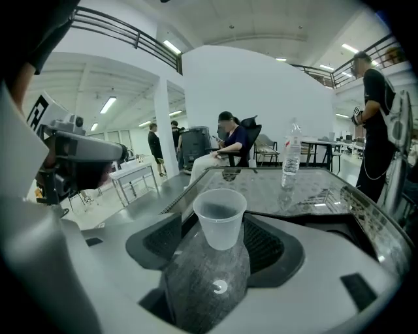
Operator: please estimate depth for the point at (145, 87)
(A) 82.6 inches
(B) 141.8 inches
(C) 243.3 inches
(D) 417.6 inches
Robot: (A)
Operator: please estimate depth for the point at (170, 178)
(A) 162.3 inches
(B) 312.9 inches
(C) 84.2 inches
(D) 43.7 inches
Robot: (C)
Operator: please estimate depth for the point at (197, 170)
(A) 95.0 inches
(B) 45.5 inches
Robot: (B)
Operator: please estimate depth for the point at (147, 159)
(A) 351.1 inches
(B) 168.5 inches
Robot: (B)
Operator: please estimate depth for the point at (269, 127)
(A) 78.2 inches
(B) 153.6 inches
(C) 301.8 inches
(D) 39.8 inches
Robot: (A)
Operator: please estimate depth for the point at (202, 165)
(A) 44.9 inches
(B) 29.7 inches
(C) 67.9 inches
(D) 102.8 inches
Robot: (A)
